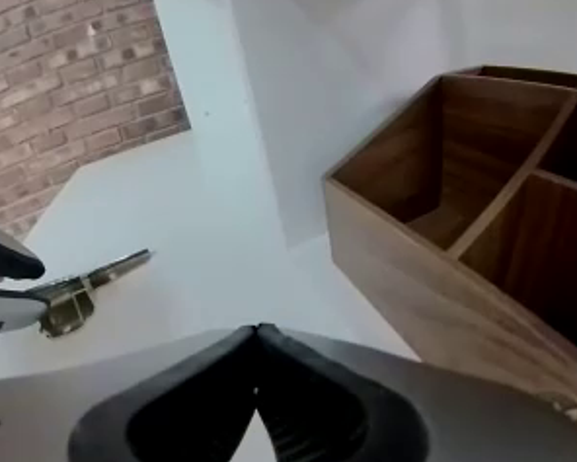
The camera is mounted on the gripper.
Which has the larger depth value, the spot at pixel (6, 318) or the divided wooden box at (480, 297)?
spot at pixel (6, 318)

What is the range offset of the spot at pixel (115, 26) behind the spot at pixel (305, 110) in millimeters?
464

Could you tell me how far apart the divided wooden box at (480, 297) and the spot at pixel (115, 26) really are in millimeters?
1019

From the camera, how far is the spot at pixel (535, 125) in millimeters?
133

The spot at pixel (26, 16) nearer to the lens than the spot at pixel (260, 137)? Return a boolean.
False

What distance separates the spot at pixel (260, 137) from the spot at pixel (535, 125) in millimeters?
168

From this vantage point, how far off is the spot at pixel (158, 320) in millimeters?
216

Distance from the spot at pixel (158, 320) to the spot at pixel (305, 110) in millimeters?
192

